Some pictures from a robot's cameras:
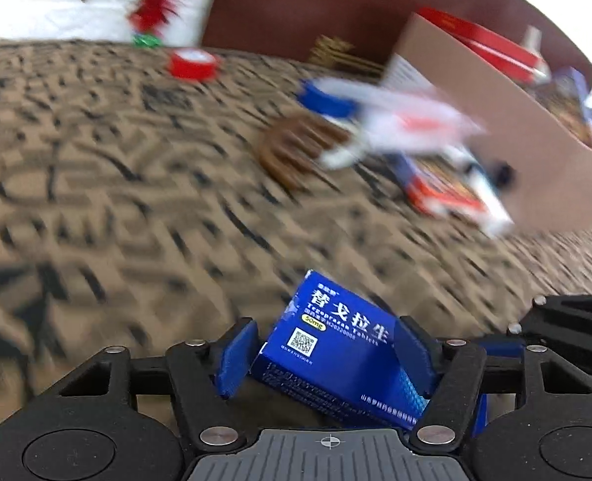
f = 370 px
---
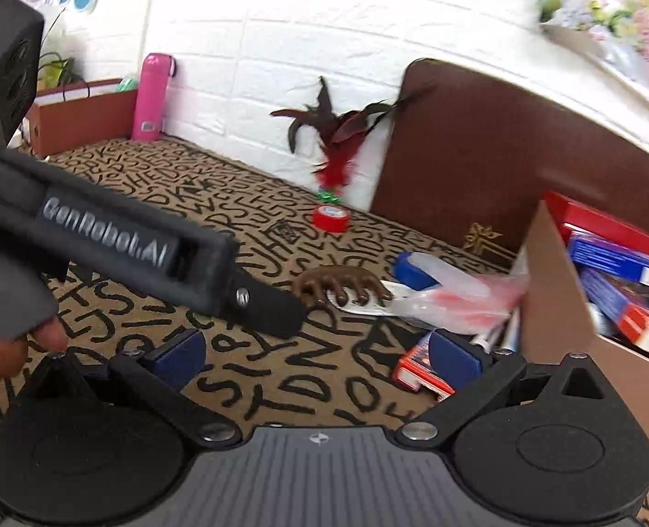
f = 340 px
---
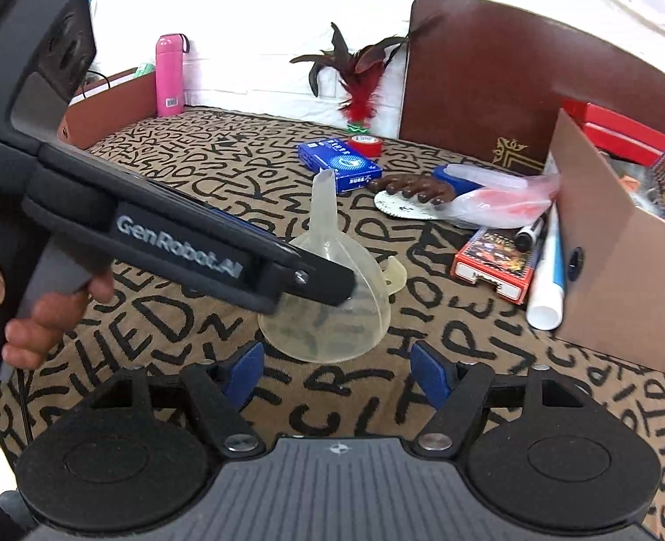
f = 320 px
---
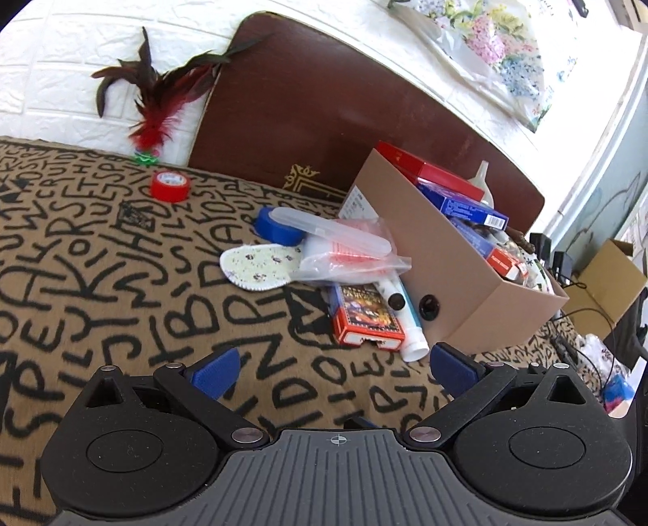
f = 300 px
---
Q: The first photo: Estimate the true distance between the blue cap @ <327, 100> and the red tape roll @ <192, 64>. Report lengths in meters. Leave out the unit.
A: 0.133
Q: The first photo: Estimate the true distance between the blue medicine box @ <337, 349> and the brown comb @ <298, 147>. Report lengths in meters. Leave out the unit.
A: 0.176
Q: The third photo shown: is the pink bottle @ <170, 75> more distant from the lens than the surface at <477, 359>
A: yes
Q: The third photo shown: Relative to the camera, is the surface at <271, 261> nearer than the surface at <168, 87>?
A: yes
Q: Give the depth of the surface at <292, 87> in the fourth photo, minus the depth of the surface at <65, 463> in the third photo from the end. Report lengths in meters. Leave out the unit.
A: 0.332
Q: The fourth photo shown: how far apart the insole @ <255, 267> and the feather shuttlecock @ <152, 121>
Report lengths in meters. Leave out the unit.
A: 0.264
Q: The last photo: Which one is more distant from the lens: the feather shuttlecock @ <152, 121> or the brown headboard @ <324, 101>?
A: brown headboard
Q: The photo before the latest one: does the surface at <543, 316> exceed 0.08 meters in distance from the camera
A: yes
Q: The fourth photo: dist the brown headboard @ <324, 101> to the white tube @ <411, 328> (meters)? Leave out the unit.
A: 0.344
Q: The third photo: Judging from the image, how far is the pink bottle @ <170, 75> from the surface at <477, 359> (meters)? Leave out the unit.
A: 0.763
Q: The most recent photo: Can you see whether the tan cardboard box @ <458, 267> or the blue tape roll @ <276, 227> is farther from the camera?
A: blue tape roll
